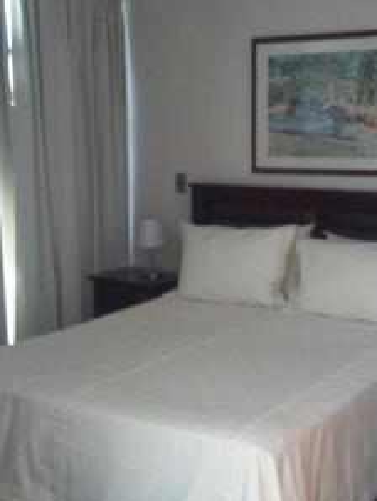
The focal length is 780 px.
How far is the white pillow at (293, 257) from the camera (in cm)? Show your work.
Edge pixels: (310, 223), (284, 298)
Real size ≈ 40.2 cm
Size in the image = √((310 - 284)² + (298 - 223)²) = 79 px
Distance = focal length × real size / size in the image = 780 × 40.2 / 79 = 396.9 cm
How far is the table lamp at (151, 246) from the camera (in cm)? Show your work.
Edge pixels: (152, 217), (152, 280)
Real size ≈ 36.1 cm
Size in the image = 280 - 217 = 63 px
Distance = focal length × real size / size in the image = 780 × 36.1 / 63 = 447.0 cm
